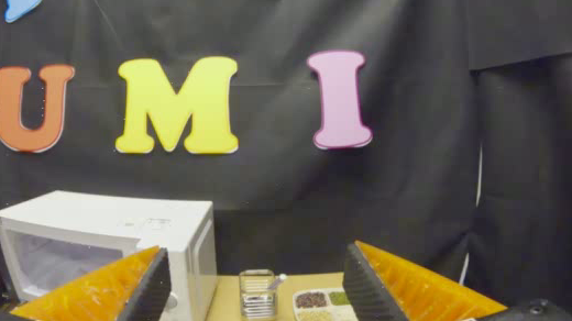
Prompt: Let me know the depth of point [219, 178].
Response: 950 millimetres.

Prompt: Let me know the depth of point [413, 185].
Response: 962 millimetres.

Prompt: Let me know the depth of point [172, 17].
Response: 884 millimetres.

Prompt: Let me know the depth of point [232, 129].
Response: 938 millimetres.

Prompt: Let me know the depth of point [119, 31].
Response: 874 millimetres.

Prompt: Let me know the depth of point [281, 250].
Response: 980 millimetres.

